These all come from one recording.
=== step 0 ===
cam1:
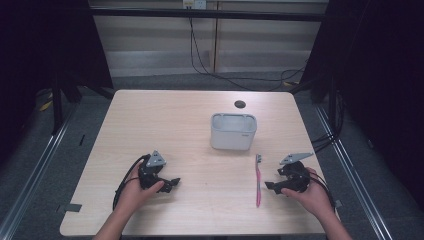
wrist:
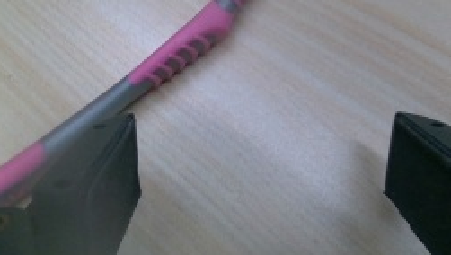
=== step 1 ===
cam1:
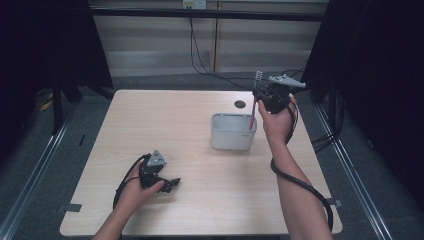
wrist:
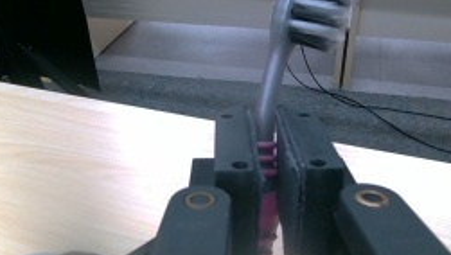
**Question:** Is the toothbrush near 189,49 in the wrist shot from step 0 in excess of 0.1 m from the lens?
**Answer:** Yes.

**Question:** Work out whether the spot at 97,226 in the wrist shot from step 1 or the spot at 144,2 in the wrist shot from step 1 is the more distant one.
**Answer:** The spot at 144,2 in the wrist shot from step 1.

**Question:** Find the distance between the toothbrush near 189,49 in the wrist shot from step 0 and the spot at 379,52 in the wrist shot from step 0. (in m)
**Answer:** Approximately 0.062 m.

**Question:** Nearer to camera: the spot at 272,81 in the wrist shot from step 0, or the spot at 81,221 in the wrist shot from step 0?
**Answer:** The spot at 81,221 in the wrist shot from step 0.

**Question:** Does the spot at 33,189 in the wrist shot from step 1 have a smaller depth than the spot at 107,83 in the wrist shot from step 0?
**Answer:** No.

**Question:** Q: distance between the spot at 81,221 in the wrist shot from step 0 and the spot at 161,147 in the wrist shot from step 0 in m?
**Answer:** Approximately 0.060 m.

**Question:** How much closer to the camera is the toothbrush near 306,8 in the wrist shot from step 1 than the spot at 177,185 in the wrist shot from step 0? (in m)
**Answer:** 0.021 m.

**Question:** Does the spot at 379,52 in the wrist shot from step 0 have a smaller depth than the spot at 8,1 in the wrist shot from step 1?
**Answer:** Yes.

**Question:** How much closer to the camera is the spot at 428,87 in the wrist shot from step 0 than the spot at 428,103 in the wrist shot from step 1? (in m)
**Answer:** 1.374 m.

